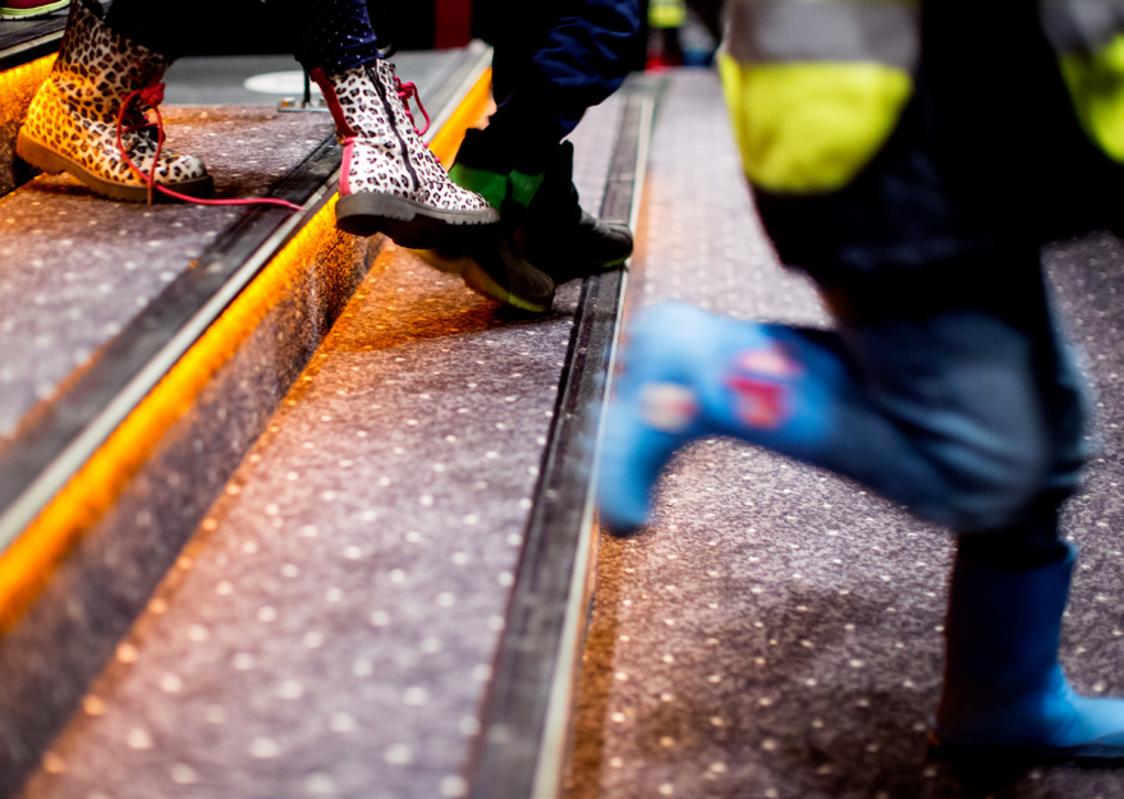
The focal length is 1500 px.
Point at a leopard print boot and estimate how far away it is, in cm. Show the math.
Location: (393, 165)
Opposite edges: (321, 69), (439, 244)
Size in pixels = √((439 - 321)² + (244 - 69)²) = 211 px
Real size ≈ 20.3 cm
Depth = focal length × real size / size in pixels = 1500 × 20.3 / 211 = 144.3 cm
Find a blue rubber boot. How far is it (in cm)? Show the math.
Location: (707, 398)
Opposite edges: (602, 446), (827, 352)
Size in pixels = √((827 - 602)² + (446 - 352)²) = 244 px
Real size ≈ 19.8 cm
Depth = focal length × real size / size in pixels = 1500 × 19.8 / 244 = 121.7 cm
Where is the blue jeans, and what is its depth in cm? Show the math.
Location: (957, 394)
Opposite edges: (844, 284), (1059, 504)
Size in pixels = √((1059 - 844)² + (504 - 284)²) = 308 px
Real size ≈ 22.0 cm
Depth = focal length × real size / size in pixels = 1500 × 22.0 / 308 = 107.1 cm
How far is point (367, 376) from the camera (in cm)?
145.1
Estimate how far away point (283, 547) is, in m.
1.196
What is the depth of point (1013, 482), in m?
1.072
